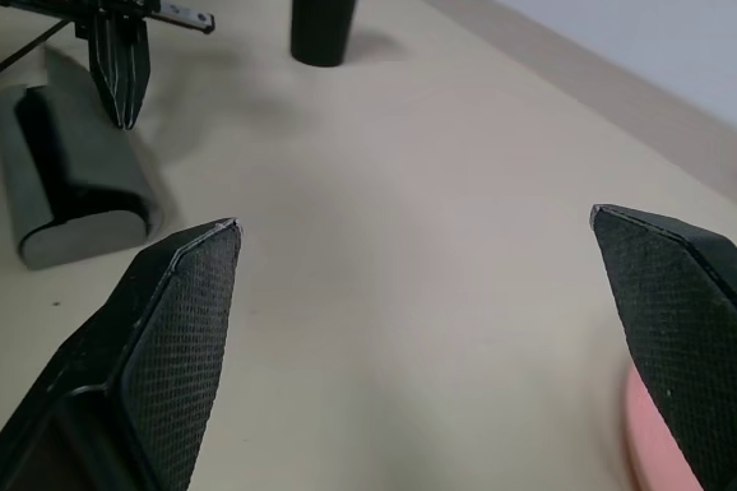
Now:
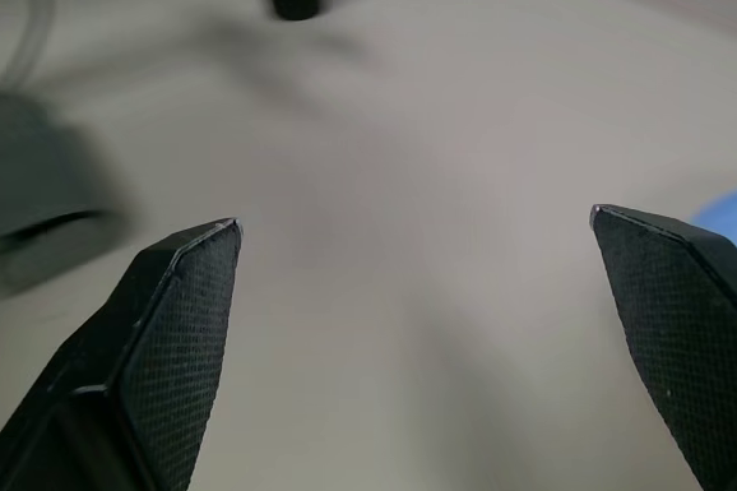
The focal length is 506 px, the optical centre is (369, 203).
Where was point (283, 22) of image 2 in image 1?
[305, 66]
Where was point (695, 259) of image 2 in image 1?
on the gripper
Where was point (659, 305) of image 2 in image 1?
on the gripper
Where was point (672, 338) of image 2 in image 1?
on the gripper
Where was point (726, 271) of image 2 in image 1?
on the gripper
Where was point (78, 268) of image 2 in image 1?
[84, 248]
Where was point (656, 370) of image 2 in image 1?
on the gripper
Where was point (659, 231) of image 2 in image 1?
on the gripper
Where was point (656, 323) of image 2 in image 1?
on the gripper
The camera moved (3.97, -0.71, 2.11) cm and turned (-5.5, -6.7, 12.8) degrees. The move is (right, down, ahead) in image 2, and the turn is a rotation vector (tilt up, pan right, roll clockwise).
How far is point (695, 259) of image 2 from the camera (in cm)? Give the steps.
Match in image 1: it moves with the camera, so can't triangulate
Depth by eye ≈ 7.0 cm
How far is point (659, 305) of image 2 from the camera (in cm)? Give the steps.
Match in image 1: it moves with the camera, so can't triangulate
Depth by eye ≈ 7.8 cm
